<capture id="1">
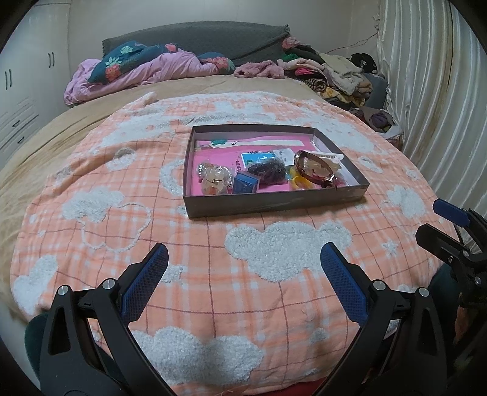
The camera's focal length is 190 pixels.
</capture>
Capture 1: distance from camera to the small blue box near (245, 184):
0.244 metres
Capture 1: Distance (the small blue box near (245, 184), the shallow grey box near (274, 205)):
0.051 metres
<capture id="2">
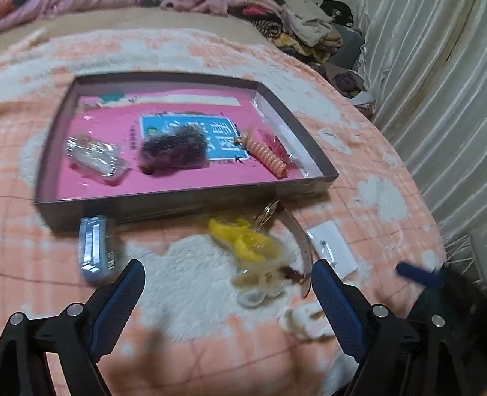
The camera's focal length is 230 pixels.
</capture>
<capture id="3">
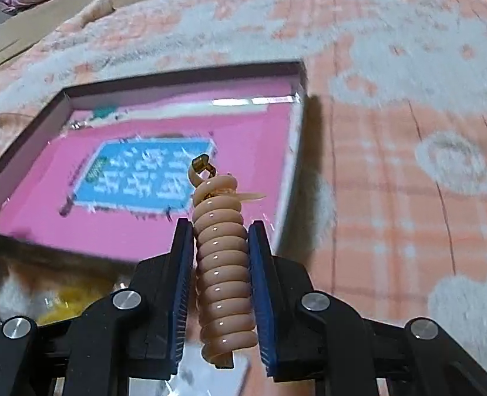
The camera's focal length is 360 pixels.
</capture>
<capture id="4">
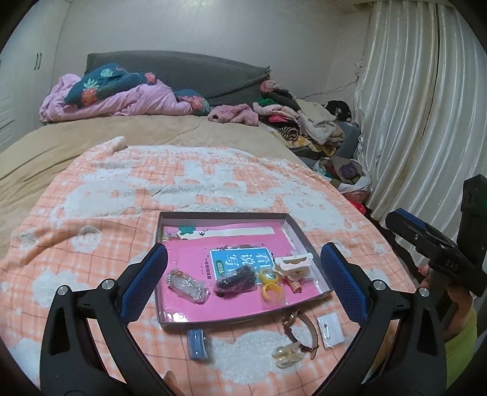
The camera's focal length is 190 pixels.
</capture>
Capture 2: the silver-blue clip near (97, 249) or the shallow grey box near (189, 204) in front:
The silver-blue clip
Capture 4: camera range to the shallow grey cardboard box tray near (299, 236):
0.406 metres
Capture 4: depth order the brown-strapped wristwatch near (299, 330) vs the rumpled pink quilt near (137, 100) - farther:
The rumpled pink quilt
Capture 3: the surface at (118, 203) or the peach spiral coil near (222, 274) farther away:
The surface at (118, 203)
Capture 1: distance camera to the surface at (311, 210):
0.278 metres
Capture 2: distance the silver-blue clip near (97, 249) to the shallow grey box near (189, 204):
0.083 metres
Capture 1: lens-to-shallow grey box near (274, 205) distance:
0.257 metres
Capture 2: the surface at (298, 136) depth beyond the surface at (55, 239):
0.171 metres
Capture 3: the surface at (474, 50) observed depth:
0.336 metres
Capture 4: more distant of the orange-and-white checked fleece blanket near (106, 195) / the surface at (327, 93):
The surface at (327, 93)
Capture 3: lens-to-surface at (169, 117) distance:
0.365 metres
